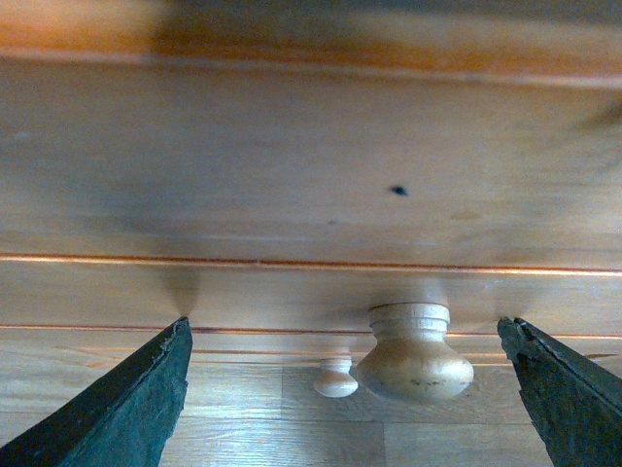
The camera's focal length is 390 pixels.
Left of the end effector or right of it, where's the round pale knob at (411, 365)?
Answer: right
